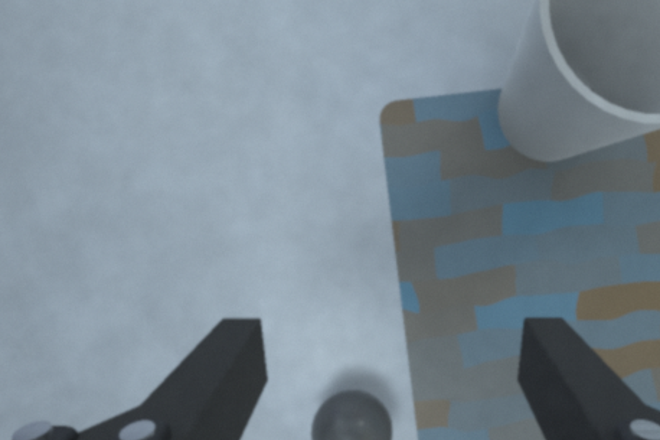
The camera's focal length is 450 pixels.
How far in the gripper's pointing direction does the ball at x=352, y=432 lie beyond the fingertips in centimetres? The ball at x=352, y=432 is 6.8cm ahead.
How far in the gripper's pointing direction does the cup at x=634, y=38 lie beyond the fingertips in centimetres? The cup at x=634, y=38 is 12.7cm ahead.
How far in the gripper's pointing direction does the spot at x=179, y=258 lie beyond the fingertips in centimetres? The spot at x=179, y=258 is 12.9cm ahead.
